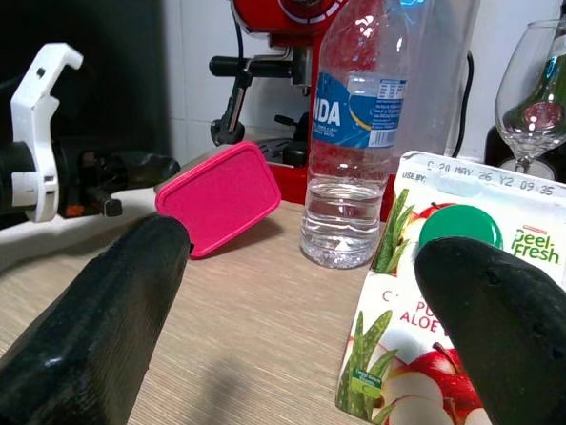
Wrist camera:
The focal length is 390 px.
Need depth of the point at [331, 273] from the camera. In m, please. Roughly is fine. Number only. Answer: 0.30
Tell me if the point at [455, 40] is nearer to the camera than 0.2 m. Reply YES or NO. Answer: NO
